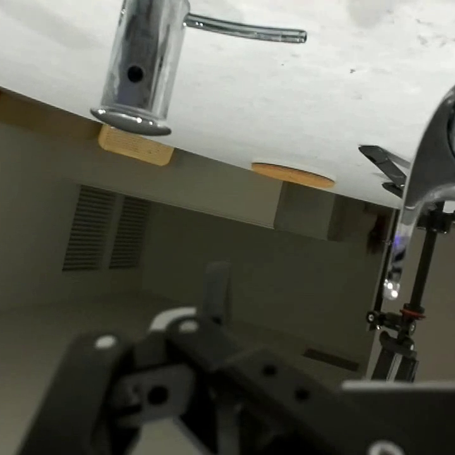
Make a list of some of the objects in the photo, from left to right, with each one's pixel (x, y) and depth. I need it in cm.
- chrome soap dispenser: [149, 35]; 20.8 cm
- round wooden board: [283, 173]; 101.6 cm

